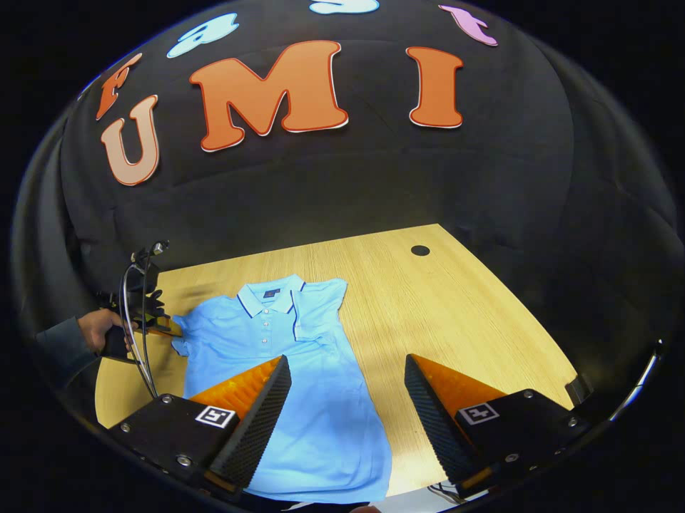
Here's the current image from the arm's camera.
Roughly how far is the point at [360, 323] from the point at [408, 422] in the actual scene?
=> That's roughly 8.8 inches.
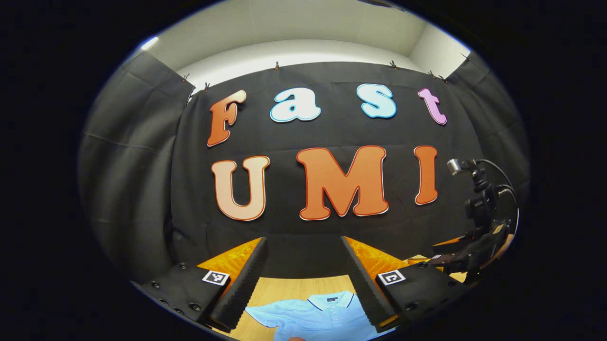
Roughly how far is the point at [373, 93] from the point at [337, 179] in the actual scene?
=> That's roughly 20.5 inches.
